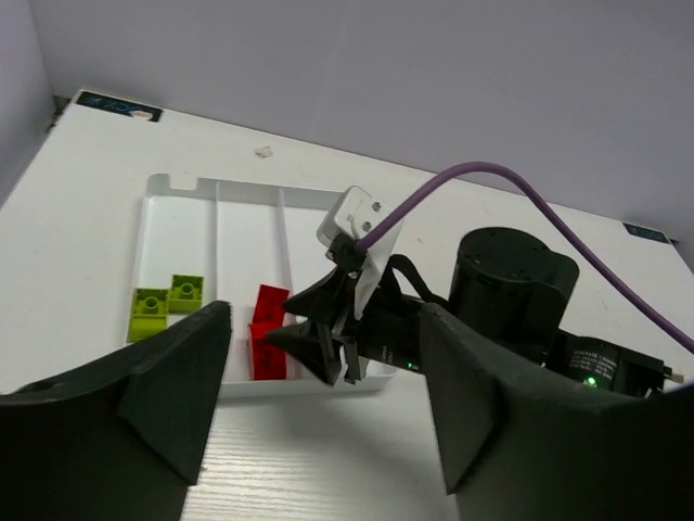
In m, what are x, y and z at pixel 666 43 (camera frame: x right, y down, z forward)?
(0.444, -0.299, 0.572)

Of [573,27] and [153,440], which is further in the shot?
[573,27]

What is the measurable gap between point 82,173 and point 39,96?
16.4 cm

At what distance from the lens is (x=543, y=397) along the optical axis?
0.216 ft

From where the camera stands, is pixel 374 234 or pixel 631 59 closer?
pixel 374 234

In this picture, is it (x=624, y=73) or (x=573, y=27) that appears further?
(x=624, y=73)

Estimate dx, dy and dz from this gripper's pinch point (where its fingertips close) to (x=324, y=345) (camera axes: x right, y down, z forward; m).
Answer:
(-0.005, 0.044, 0.169)

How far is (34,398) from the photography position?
6.4 centimetres

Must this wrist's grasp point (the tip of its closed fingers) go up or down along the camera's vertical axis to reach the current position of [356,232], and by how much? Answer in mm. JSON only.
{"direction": "up", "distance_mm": 37}

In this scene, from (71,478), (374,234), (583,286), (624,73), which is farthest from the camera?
(583,286)

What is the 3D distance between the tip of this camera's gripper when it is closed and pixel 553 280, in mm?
162

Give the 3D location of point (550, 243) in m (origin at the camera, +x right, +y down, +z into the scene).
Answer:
(0.359, -0.036, 0.719)

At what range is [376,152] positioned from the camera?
706 millimetres

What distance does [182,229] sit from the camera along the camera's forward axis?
19.87 inches

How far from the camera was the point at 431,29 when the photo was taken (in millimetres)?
552

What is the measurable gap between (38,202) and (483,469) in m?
0.54

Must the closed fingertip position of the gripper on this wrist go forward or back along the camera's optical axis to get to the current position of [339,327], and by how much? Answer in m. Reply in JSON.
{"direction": "forward", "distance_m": 0.152}

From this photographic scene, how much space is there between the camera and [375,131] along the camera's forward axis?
675mm

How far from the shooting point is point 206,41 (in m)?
0.56

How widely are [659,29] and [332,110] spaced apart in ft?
1.47

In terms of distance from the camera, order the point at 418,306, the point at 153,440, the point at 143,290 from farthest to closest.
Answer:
the point at 143,290 > the point at 418,306 > the point at 153,440

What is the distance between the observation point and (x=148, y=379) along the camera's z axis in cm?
8.6

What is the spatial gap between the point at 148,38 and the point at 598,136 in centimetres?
69.2

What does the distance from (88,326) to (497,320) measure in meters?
0.37

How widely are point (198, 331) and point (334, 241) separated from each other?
0.16 meters

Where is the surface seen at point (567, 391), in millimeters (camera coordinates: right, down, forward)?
(39, 21, 71)

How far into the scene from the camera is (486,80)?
1.998 feet
